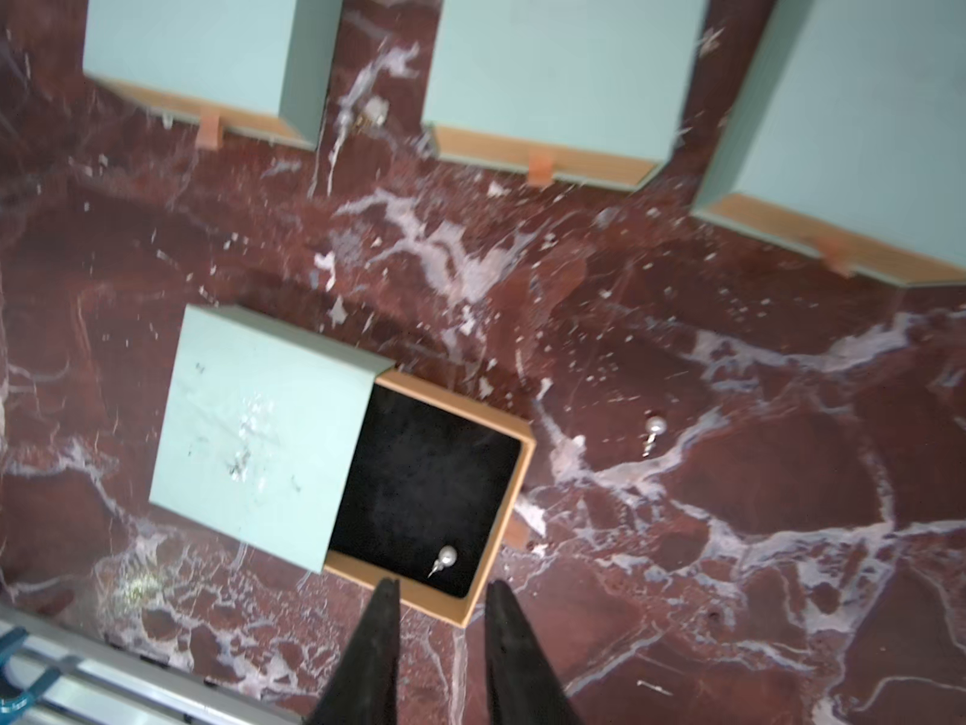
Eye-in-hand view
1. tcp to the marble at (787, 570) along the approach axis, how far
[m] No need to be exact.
Roughly 0.07 m
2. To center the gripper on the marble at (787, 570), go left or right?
Right
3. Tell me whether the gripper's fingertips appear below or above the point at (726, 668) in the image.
Above
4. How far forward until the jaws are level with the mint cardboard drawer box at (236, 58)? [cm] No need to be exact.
Roughly 13 cm
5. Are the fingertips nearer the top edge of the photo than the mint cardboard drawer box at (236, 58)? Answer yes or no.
No
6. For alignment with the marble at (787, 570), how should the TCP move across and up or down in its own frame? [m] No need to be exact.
Right 0.16 m and down 0.08 m
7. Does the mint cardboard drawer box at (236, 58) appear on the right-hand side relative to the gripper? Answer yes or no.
No
